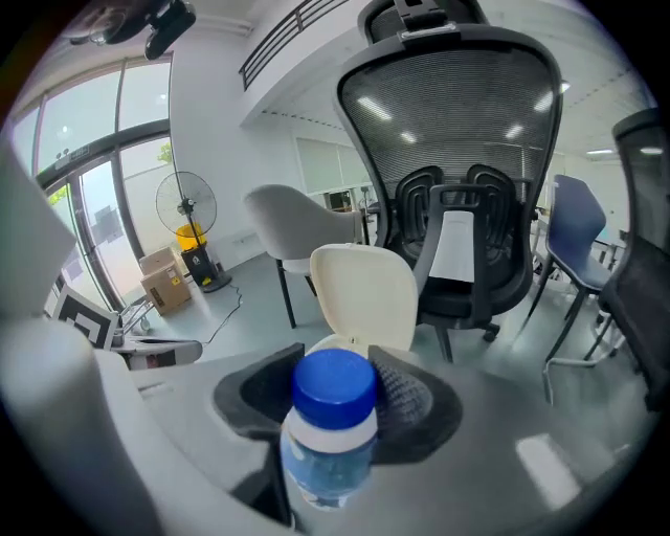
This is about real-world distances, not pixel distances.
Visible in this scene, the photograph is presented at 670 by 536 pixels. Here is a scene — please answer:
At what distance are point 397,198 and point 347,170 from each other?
492.8 cm

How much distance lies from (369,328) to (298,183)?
3696mm

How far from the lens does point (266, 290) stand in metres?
1.468

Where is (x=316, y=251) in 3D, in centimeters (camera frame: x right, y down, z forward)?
(-3.2, -2.5, 25.4)

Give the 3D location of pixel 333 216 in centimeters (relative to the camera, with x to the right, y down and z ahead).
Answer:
(-1.0, -17.0, 51.0)

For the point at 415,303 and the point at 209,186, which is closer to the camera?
the point at 415,303

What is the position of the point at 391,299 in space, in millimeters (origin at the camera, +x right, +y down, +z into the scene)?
(81, 49, 227)

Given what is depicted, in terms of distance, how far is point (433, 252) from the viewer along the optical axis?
1.088 ft

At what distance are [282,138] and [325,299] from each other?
150.79 inches

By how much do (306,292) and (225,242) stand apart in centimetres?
190.3

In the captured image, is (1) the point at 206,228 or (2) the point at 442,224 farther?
(1) the point at 206,228

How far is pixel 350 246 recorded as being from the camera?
21.5 centimetres

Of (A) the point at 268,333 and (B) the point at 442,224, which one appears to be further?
(A) the point at 268,333

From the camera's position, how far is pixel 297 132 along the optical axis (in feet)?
9.696

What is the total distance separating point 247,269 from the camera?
2.115m

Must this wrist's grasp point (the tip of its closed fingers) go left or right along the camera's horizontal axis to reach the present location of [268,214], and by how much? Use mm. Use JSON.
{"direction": "left", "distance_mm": 204}

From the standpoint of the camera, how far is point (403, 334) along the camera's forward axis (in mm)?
233

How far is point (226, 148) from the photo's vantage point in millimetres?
1942

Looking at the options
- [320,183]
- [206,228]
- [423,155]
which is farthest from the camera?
[320,183]

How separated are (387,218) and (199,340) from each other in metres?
1.487

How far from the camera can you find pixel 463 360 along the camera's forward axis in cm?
54.4

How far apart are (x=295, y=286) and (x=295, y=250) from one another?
0.961m

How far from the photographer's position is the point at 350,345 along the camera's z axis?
1.109 ft

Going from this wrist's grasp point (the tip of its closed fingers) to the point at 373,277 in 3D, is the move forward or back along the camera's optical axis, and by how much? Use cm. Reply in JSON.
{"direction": "forward", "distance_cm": 12.1}

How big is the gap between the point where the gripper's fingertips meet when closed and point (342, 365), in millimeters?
24

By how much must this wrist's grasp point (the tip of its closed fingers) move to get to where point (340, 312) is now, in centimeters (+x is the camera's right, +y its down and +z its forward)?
(1.6, 4.1, 21.5)

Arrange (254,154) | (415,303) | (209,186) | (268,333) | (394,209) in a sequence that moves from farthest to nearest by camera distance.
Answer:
1. (254,154)
2. (209,186)
3. (268,333)
4. (394,209)
5. (415,303)
